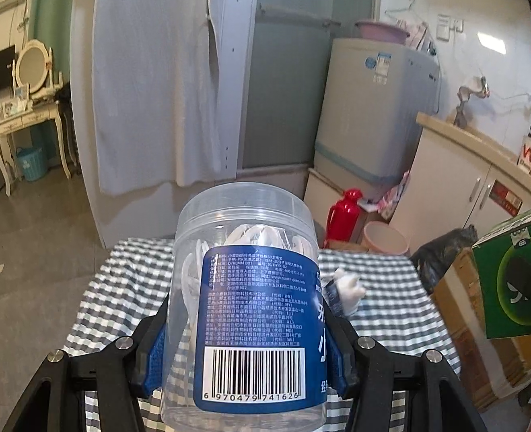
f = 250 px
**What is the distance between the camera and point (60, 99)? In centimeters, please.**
132.8 cm

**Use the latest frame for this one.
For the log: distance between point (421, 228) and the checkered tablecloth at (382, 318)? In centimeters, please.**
84.1 cm

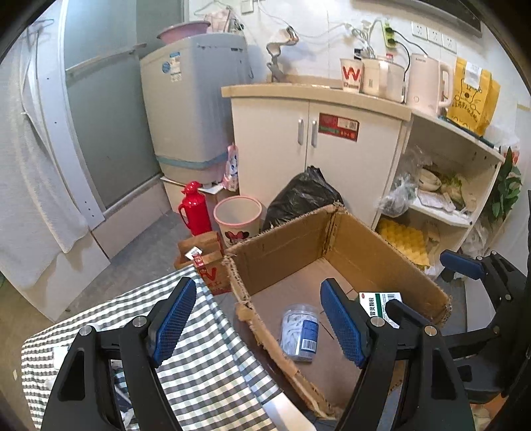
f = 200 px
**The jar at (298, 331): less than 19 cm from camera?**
No

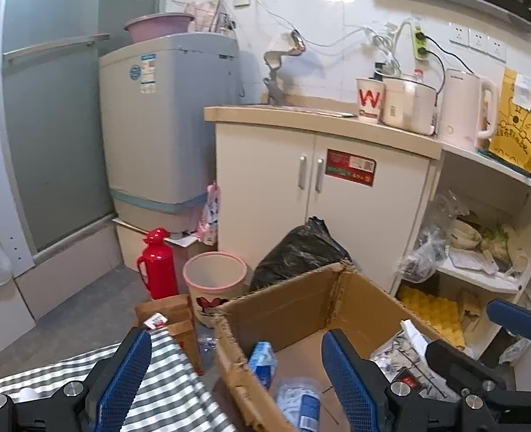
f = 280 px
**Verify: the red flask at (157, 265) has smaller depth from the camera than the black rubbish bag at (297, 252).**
No

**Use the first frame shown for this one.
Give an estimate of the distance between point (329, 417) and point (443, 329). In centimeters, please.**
25.7 cm

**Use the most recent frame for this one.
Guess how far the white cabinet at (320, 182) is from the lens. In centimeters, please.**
84.7 cm

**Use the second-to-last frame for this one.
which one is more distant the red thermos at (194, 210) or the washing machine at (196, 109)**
The red thermos

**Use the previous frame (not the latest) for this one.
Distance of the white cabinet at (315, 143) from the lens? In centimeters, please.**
70.6 cm

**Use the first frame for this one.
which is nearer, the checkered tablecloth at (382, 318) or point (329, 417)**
Point (329, 417)

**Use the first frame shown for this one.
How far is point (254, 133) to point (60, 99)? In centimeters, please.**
168.0 cm

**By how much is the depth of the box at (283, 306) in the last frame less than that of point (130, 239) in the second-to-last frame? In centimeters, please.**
78.5 cm

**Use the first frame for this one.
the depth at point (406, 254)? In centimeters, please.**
101.7 cm

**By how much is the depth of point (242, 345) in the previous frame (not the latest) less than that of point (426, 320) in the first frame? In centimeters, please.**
6.2 cm

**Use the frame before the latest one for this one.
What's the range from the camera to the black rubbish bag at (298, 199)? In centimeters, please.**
76.2 cm

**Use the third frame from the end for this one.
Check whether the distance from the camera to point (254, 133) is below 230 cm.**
Yes

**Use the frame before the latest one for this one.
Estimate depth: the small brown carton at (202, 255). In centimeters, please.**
77.5 cm

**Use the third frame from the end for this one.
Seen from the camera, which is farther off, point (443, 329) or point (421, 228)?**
Point (421, 228)

